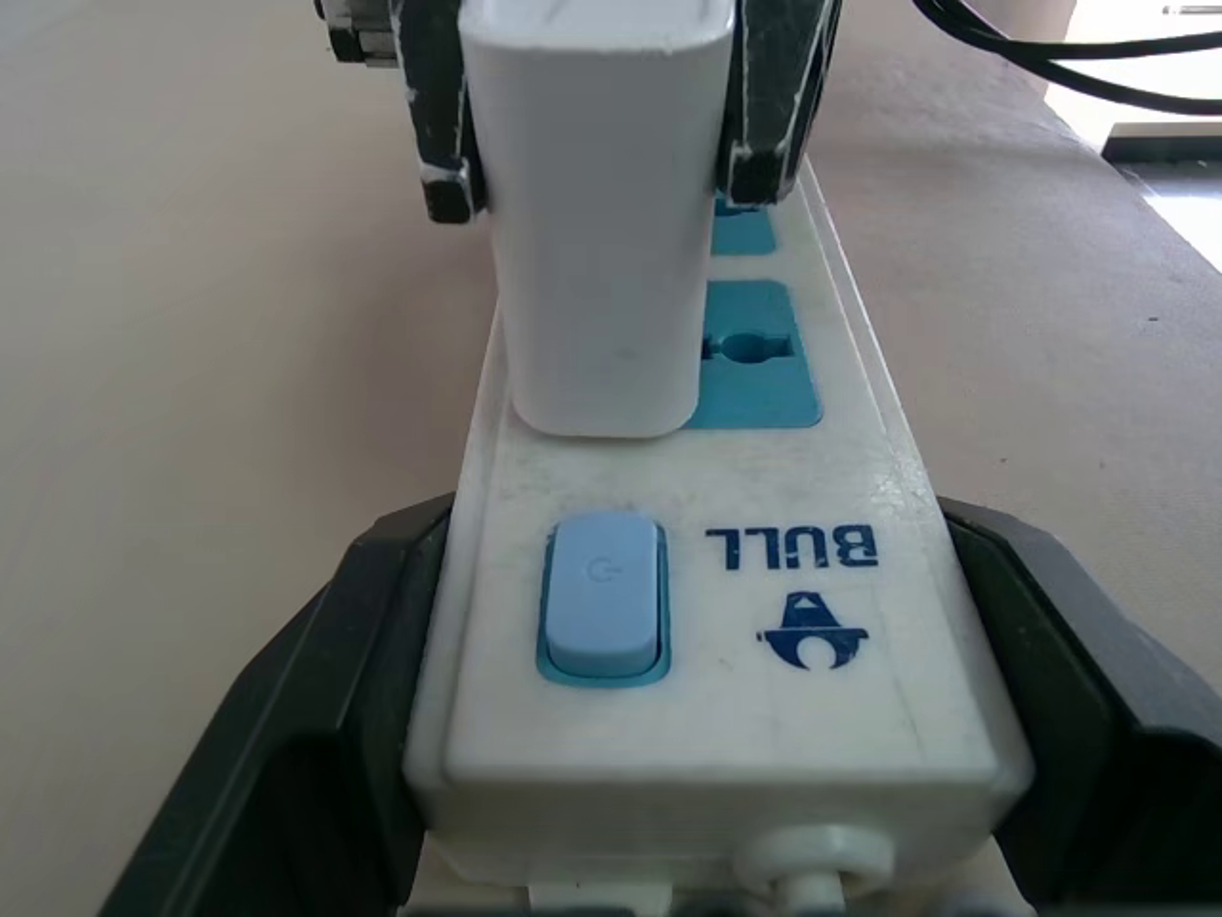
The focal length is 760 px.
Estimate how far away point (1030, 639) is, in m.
0.070
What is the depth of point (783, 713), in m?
0.069
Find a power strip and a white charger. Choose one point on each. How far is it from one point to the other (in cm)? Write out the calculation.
Power strip: pixel (716, 652), depth: about 7.4 cm
White charger: pixel (596, 213), depth: about 7.4 cm
Offset across the image: about 4.5 cm
Depth offset = 7.4 - 7.4 = 0.0 cm
Total distance = sqrt(offset across the image^2 + depth offset^2) = sqrt(4.5^2 + 0.0^2) = 4.5 cm
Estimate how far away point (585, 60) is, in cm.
6.3
